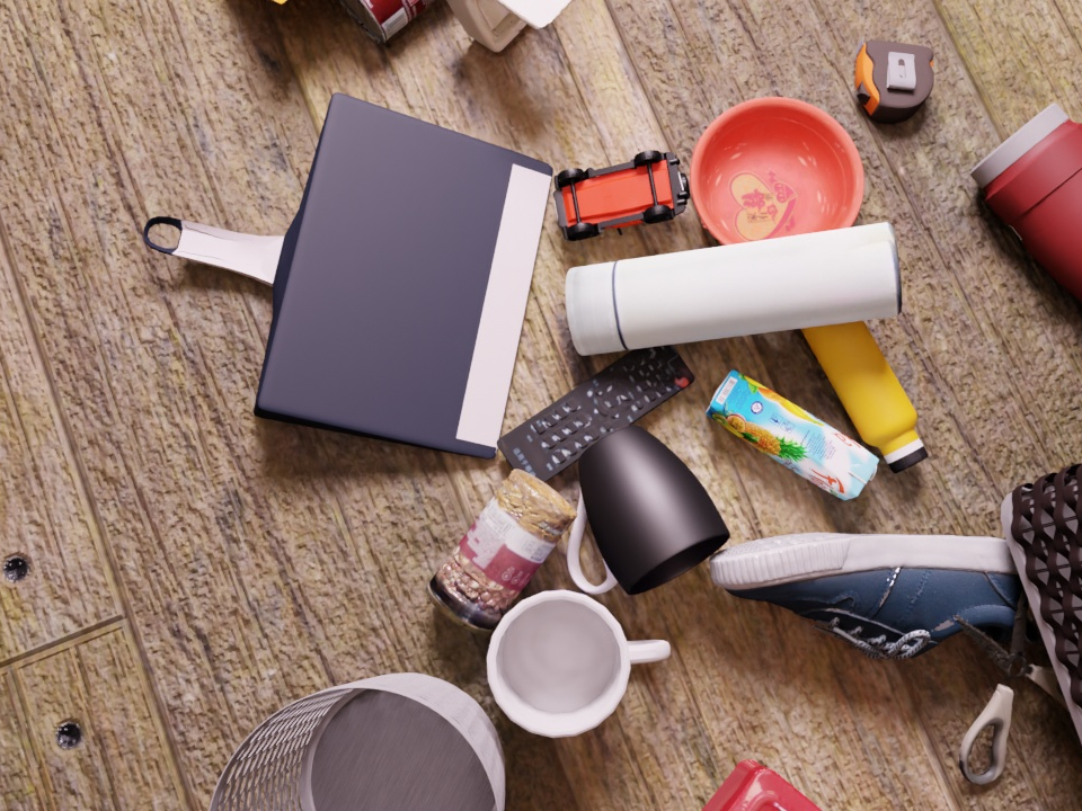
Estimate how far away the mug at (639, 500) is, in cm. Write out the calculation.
Opposite edges: (637, 425), (637, 594)
Physical size parallel to the image plane ≈ 12.0 cm
Size in the image = 594 − 425 = 169 px
Focal length ≈ 1030 px
Depth = focal length × physical size / size in the image = 1030 × 12.0 / 169 = 73.1 cm
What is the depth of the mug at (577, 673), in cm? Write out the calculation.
Opposite edges: (507, 718), (612, 614)
Physical size parallel to the image plane ≈ 10.0 cm
Size in the image = √((612 − 507)² + (718 − 614)²) = 148 px
Depth = focal length × physical size / size in the image = 1030 × 10.0 / 148 = 69.6 cm
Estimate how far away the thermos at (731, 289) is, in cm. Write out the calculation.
Opposite edges: (566, 315), (899, 268)
Physical size parallel to the image plane ≈ 23.7 cm
Size in the image = √((899 − 566)² + (315 − 268)²) = 336 px
Depth = focal length × physical size / size in the image = 1030 × 23.7 / 336 = 72.7 cm
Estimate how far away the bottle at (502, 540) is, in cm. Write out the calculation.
Opposite edges: (549, 486), (453, 618)
Physical size parallel to the image plane ≈ 11.4 cm
Size in the image = √((549 − 453)² + (618 − 486)²) = 163 px
Depth = focal length × physical size / size in the image = 1030 × 11.4 / 163 = 72.0 cm
